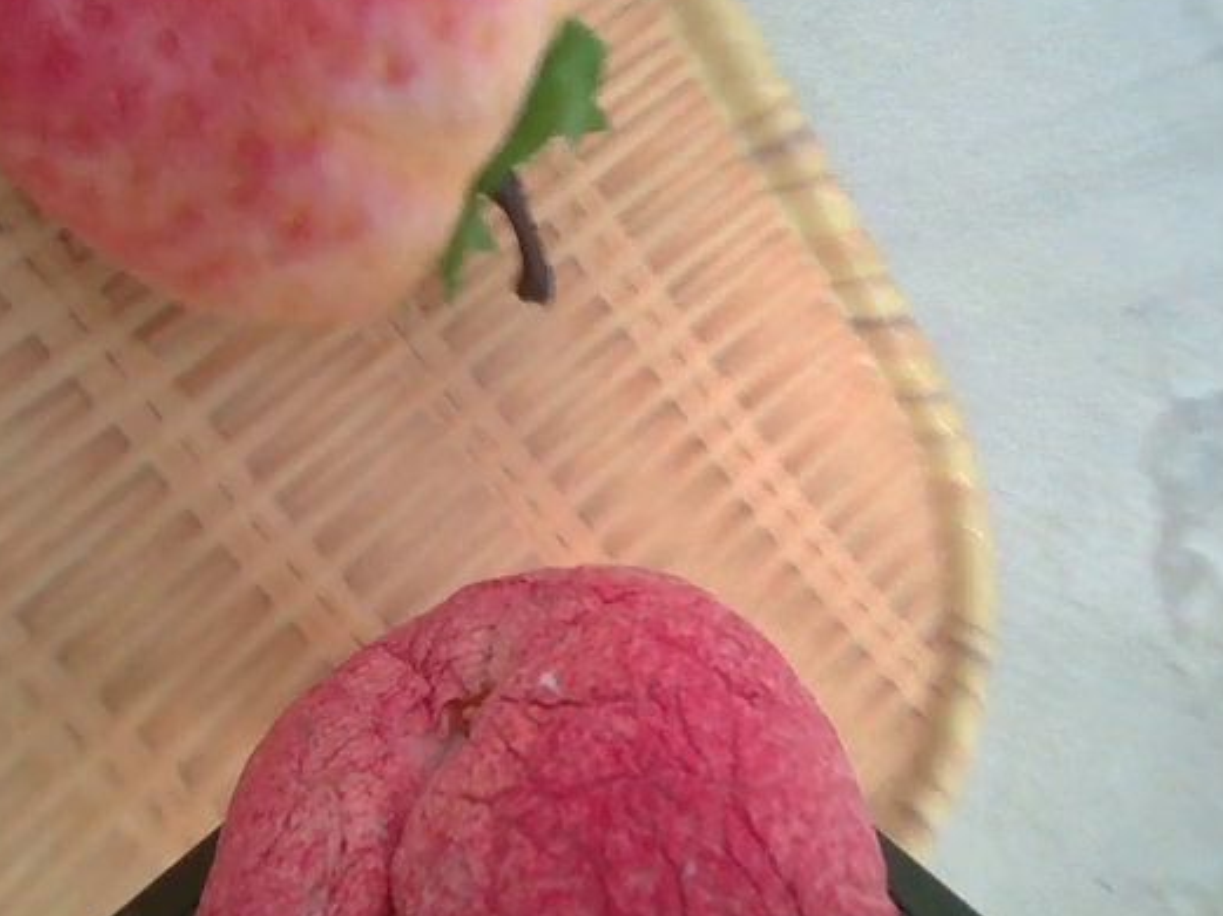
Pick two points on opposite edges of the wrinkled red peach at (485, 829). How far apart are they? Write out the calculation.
True size: about 5.3 cm
Edge pixels: (224, 829), (874, 829)
Size in pixels = 874 - 224 = 650 px
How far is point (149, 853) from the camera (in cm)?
10.8
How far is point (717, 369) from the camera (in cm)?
14.2
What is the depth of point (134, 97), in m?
0.072
